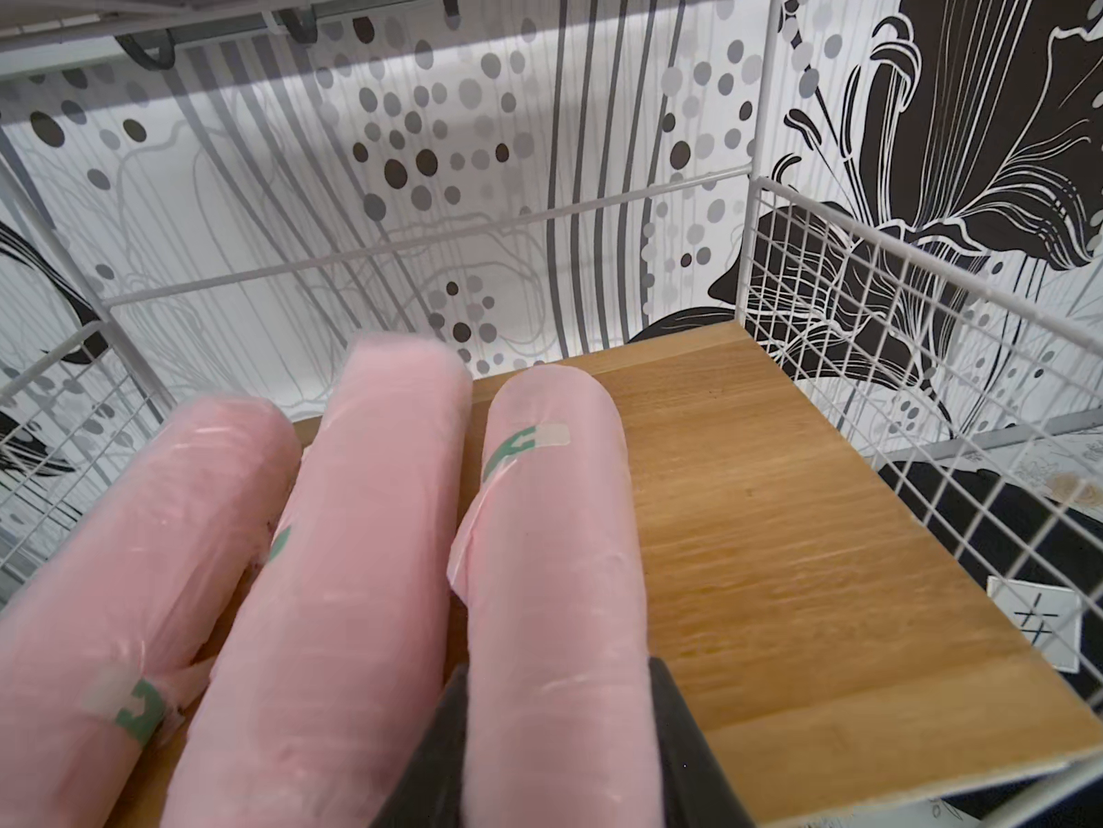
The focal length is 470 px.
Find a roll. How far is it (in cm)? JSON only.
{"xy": [18, 746], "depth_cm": 9.8}
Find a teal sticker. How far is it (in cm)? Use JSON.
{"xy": [138, 726], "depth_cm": 11.5}
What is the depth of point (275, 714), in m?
0.09
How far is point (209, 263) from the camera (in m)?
0.31
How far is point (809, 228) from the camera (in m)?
0.35
